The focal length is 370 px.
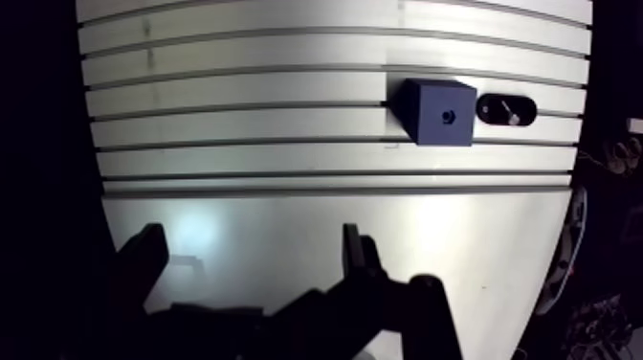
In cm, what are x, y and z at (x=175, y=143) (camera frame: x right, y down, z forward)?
(-20.9, -6.9, 50.8)

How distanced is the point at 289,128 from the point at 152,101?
0.203 m

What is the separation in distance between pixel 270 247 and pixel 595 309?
2398mm

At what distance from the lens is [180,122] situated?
0.491 metres

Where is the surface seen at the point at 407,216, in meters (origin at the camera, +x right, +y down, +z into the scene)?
(0.134, 0.040, 0.542)

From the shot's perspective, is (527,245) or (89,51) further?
(527,245)

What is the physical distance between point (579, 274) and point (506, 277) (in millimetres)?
1847

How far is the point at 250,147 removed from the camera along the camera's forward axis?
50.9 cm

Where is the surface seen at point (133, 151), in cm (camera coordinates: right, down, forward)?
(-28.1, -5.8, 50.7)

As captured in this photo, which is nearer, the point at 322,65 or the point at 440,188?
the point at 322,65

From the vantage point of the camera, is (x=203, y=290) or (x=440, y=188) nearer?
(x=440, y=188)

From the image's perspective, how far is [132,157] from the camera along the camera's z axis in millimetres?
510

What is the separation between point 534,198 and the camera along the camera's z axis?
53.2cm

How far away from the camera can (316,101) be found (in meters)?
0.488

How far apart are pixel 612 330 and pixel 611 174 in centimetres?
108.2

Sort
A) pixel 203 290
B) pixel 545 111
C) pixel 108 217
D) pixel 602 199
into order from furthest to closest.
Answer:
1. pixel 602 199
2. pixel 203 290
3. pixel 108 217
4. pixel 545 111

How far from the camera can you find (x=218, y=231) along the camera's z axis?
1.802 feet

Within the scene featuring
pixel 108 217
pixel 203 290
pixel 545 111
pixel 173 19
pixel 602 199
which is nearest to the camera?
pixel 173 19

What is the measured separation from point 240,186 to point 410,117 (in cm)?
26.1

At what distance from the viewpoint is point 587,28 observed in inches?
16.96

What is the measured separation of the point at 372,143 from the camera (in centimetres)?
50.8

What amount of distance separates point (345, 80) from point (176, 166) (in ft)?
0.899

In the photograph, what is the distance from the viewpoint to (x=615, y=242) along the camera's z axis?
1.760m
